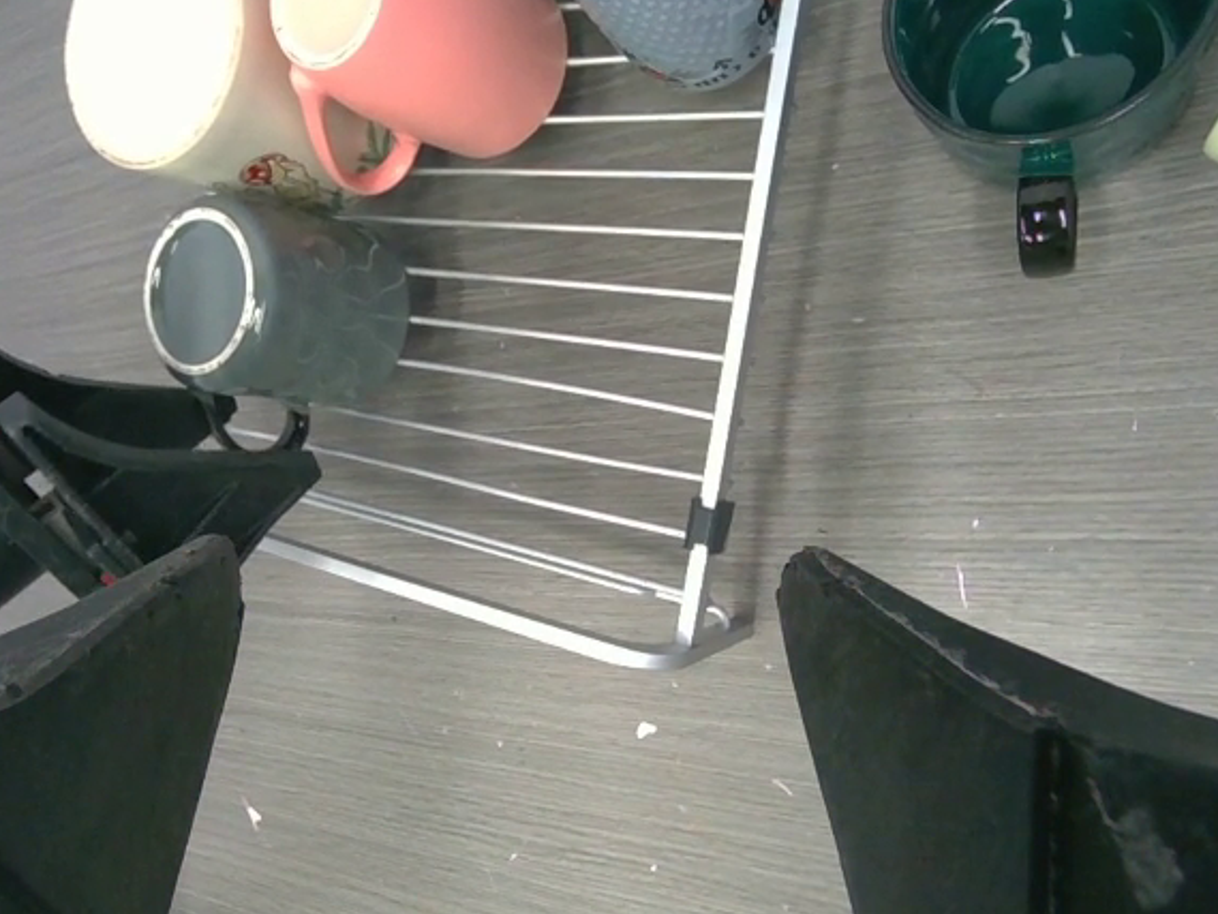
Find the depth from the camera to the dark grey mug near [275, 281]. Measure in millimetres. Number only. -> 396
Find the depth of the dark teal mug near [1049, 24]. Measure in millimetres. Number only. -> 330
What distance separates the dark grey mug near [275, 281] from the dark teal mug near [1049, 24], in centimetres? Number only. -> 31.4
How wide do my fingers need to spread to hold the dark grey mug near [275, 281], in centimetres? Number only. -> 8.6
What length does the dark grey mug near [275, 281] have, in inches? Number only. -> 4.9
